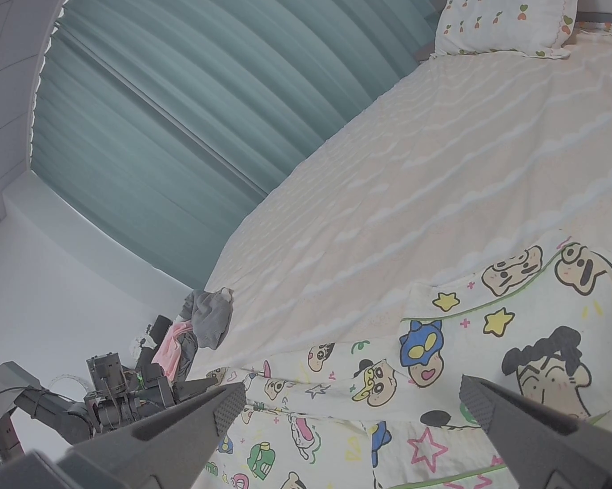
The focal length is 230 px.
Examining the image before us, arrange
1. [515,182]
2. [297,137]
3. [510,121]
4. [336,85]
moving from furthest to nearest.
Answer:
[297,137] → [336,85] → [510,121] → [515,182]

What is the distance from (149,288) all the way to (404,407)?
2.804m

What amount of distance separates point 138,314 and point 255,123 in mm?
2223

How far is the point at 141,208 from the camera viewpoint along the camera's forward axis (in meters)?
1.927

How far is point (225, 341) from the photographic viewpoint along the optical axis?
54.1cm

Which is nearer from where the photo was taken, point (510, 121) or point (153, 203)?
point (510, 121)

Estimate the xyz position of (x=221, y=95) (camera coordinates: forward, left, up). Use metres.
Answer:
(1.310, 0.550, 0.928)

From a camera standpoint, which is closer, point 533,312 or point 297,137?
point 533,312

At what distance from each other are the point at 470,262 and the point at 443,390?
0.117 meters

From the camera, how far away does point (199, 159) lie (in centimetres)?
160.0

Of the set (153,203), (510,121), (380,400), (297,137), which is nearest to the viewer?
(380,400)

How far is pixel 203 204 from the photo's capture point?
1852mm

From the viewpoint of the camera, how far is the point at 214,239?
81.92 inches

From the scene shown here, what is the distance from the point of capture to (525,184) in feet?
0.530

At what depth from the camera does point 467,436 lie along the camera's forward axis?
8.4 cm

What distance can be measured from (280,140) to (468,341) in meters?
1.554

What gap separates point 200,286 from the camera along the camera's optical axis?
8.365 ft

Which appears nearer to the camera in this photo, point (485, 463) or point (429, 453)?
point (485, 463)

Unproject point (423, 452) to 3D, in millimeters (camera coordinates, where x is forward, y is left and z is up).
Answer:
(91, -65, -122)

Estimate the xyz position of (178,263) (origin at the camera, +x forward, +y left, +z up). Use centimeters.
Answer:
(234.1, 136.5, -17.2)

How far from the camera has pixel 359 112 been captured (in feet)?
4.189

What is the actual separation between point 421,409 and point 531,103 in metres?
0.408

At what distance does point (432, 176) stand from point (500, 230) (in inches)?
6.06
